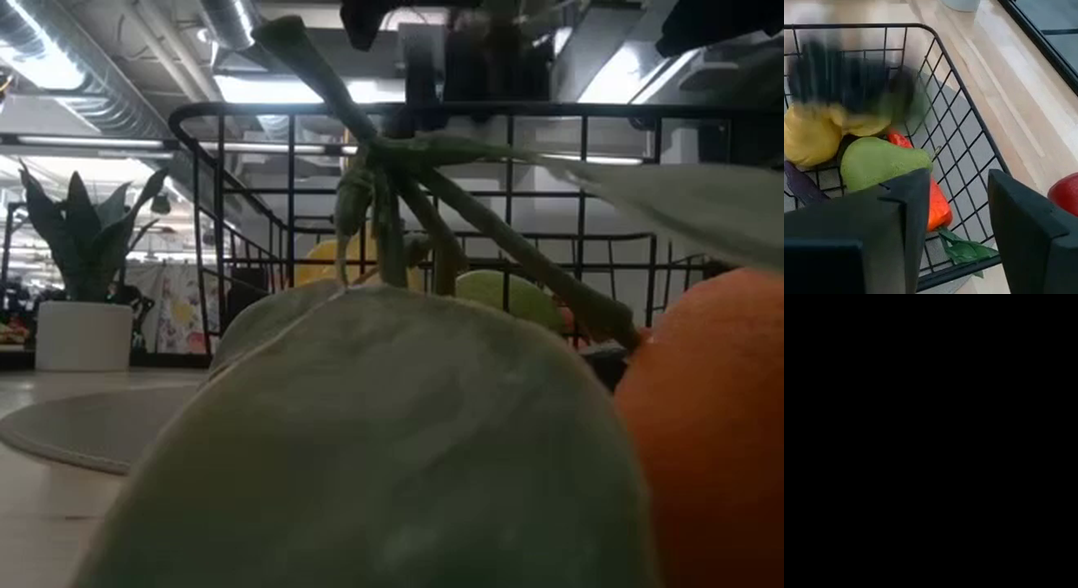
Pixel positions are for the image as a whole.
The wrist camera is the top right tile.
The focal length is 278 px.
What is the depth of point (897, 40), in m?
0.520
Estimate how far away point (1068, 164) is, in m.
0.423
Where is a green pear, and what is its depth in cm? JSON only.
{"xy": [880, 162], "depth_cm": 27.2}
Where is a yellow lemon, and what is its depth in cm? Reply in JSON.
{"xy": [809, 136], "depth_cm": 29.3}
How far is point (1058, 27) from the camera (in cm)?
261.2
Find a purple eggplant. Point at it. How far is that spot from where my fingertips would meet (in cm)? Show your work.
Where the fingertips would meet: at (959, 183), depth ~ 10.9 cm
Purple eggplant: at (802, 183), depth ~ 29.6 cm
Ahead = object depth - fingertip depth = 29.6 - 10.9 = 18.7 cm
Right of the fingertips ~ -14.9 cm
Down from the fingertips ~ 3.3 cm
Straight-line distance = sqrt(ahead**2 + right**2 + down**2) = sqrt(18.7**2 + (-14.9)**2 + 3.3**2) = 24.1 cm
